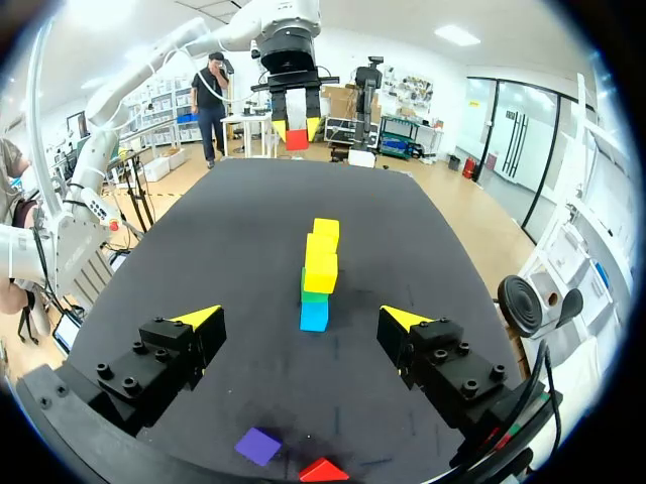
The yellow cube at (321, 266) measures 1.2 inches across.
